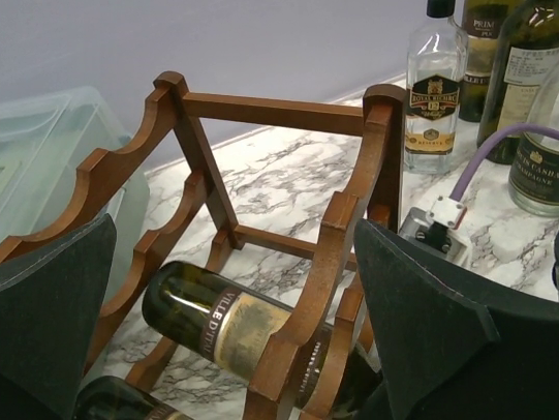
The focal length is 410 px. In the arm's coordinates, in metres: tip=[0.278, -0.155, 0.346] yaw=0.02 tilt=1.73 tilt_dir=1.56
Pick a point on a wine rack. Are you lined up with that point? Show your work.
Wine rack: pixel (275, 113)
Where the gripper would land if lowered vertically: (272, 339)
Offset right in the picture ≈ 0.011 m
Offset up in the picture ≈ 0.203 m
Picture right, in the arm's axes = (cos(yaw), sin(yaw)) = (cos(0.02), sin(0.02)) = (1.000, 0.020)
Picture up, in the arm's axes = (-sin(yaw), cos(yaw)) = (-0.020, 1.000)
Move = offset right × picture right + offset up × picture up = 0.011 × (1.000, 0.020) + 0.203 × (-0.020, 1.000) = (0.007, 0.203) m
Target = tip + move = (0.278, -0.155) + (0.007, 0.203) = (0.285, 0.048) m
Distance to move = √(0.007² + 0.203²) = 0.203 m
Lined up (within 0.02 m)? 0.203 ≥ 0.02, so no
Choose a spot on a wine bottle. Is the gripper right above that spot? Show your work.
Wine bottle: pixel (228, 323)
Where the gripper would land if lowered vertically: (272, 339)
Offset right in the picture ≈ -0.051 m
Offset up in the picture ≈ 0.069 m
Picture right, in the arm's axes = (cos(yaw), sin(yaw)) = (cos(0.02), sin(0.02)) = (1.000, 0.020)
Picture up, in the arm's axes = (-sin(yaw), cos(yaw)) = (-0.020, 1.000)
Move = offset right × picture right + offset up × picture up = -0.051 × (1.000, 0.020) + 0.069 × (-0.020, 1.000) = (-0.052, 0.068) m
Target = tip + move = (0.278, -0.155) + (-0.052, 0.068) = (0.226, -0.087) m
Distance to move = √((-0.052)² + 0.068²) = 0.086 m
Lined up (within 0.02 m)? 0.086 ≥ 0.02, so no
